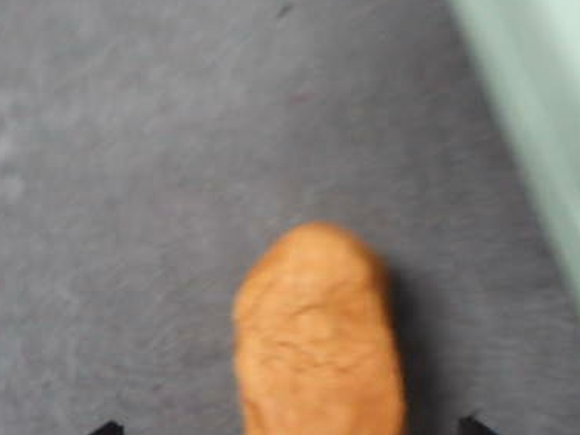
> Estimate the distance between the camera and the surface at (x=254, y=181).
10.6 in
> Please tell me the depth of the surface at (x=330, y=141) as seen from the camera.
10.7 in
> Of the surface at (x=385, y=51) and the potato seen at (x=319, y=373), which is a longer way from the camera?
The surface at (x=385, y=51)
